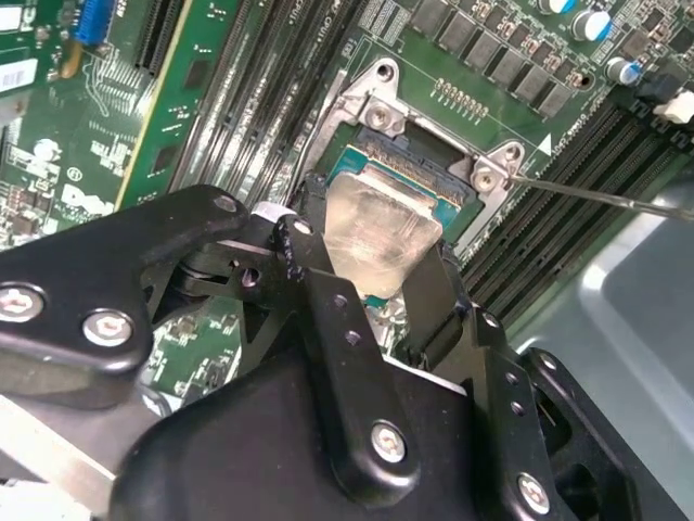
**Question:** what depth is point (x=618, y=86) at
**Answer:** 14.5 centimetres.

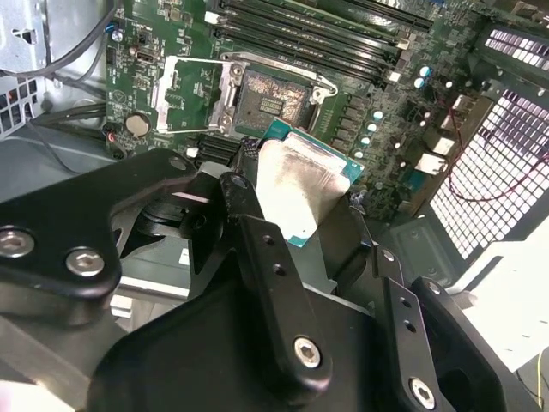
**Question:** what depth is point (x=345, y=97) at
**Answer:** 29.6 centimetres.

